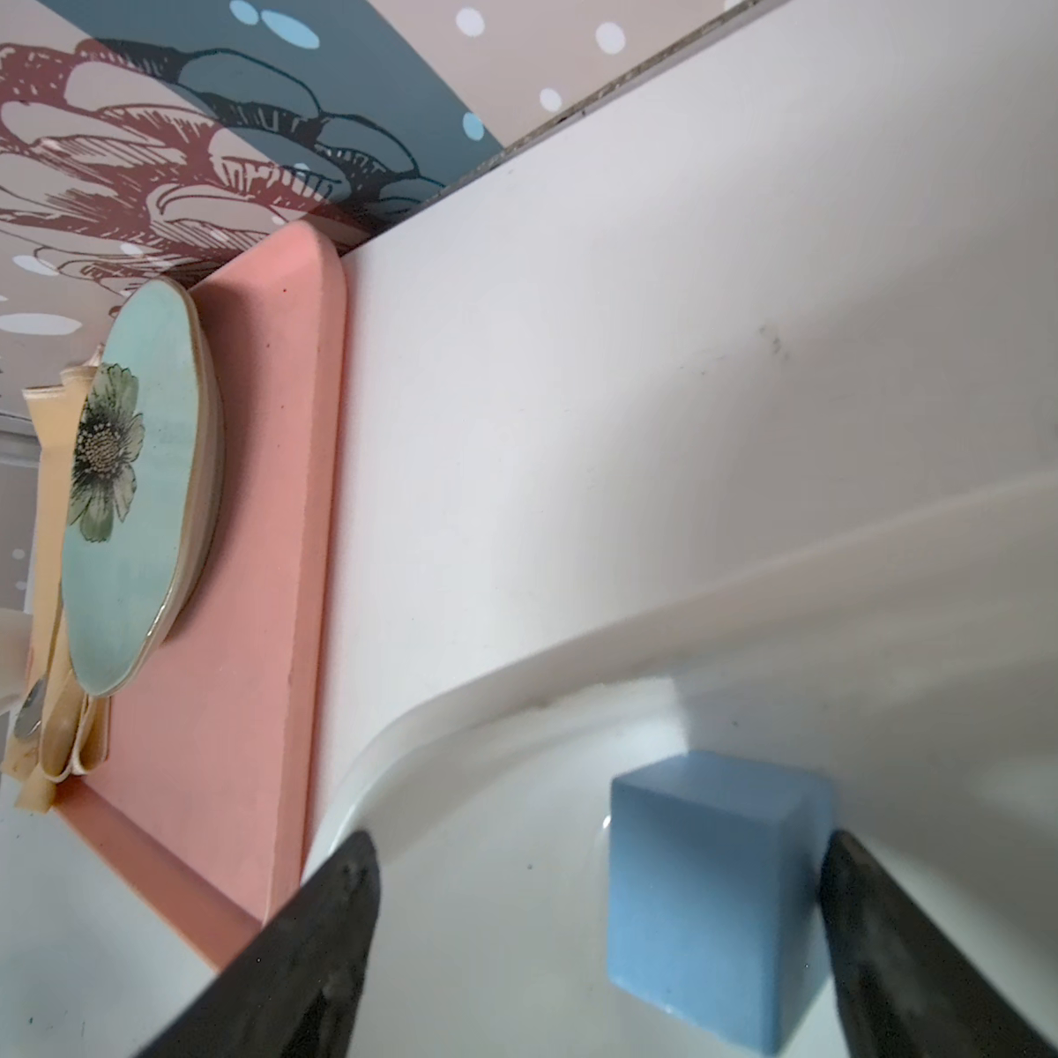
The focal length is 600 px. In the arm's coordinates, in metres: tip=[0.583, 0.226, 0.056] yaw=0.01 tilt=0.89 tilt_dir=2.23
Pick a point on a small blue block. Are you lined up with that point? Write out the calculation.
Small blue block: at (718, 824)
Where the gripper would land if it went straight down: (615, 855)
Offset right in the image ≈ 0.018 m
Offset up in the image ≈ 0.007 m
Image right, in the arm's axes = (cos(yaw), sin(yaw)) = (cos(0.01), sin(0.01)) = (1.000, 0.010)
Image up, in the arm's axes = (-sin(yaw), cos(yaw)) = (-0.010, 1.000)
Move = offset right × image right + offset up × image up = 0.018 × (1.000, 0.010) + 0.007 × (-0.010, 1.000) = (0.018, 0.007) m
Target = tip + move = (0.583, 0.226) + (0.018, 0.007) = (0.601, 0.233) m
Length of the move = √(0.018² + 0.007²) = 0.019 m
Lined up (within 0.02 m)? 0.019 < 0.02, so yes
